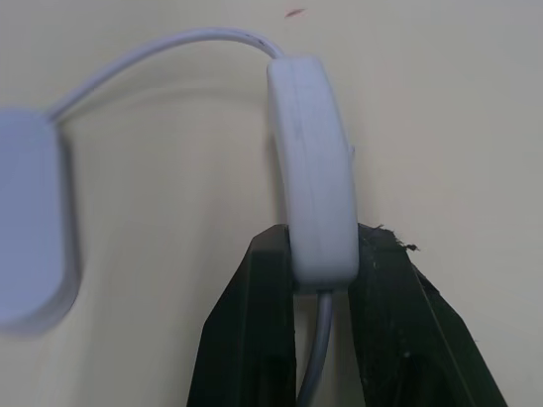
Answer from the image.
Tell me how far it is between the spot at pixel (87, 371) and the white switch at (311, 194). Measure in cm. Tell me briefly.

Estimated: 7.9 centimetres.

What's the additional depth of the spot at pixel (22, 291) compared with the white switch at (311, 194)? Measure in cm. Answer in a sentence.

The spot at pixel (22, 291) is 2.6 centimetres farther back.

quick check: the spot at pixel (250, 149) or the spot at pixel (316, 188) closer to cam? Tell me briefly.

The spot at pixel (316, 188), it seems.

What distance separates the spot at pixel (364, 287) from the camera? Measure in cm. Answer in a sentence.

That's 7.3 centimetres.

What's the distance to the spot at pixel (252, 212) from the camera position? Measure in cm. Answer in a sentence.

Its depth is about 11.8 centimetres.

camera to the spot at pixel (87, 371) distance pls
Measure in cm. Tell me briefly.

Around 10.5 centimetres.

